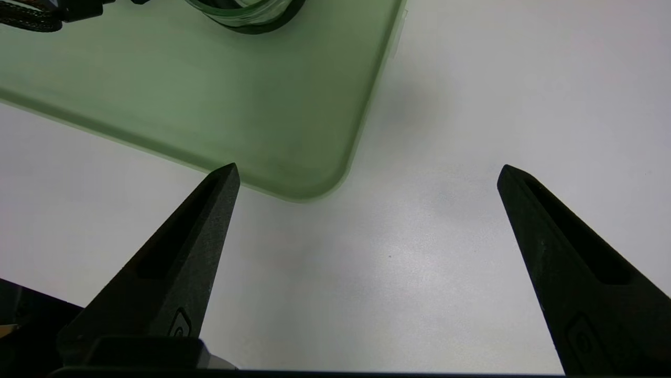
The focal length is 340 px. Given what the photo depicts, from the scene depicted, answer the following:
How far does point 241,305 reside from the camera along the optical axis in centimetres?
26.0

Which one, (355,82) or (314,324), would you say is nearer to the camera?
(355,82)

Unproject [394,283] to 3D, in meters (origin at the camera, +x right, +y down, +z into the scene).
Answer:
(0.041, 0.067, 0.249)

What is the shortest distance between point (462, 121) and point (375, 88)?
6.2cm

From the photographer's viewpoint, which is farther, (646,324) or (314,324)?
(314,324)

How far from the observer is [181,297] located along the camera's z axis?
0.075 m

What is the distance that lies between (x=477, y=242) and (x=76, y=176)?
0.981 feet

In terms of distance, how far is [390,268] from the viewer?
0.810 feet

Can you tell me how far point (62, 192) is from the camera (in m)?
0.256

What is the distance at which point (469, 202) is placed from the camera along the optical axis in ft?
0.773

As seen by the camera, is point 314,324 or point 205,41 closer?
point 205,41

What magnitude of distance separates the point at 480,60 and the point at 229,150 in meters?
0.180

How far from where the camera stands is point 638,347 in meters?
0.061

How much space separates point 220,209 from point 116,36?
0.209 meters

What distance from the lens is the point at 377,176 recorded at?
0.779 feet

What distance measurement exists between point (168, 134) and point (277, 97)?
0.083m

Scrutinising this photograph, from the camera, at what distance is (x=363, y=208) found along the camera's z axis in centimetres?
24.1

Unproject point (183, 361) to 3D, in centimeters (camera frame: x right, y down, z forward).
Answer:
(-2.4, 2.7, 5.3)

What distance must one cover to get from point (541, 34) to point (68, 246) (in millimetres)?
372

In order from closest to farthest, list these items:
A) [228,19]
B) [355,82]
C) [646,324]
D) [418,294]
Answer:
1. [646,324]
2. [228,19]
3. [355,82]
4. [418,294]

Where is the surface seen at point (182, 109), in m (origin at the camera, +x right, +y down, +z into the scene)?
(-0.110, -0.057, 0.238)

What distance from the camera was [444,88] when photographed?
0.738 feet

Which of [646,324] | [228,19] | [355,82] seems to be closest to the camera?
[646,324]
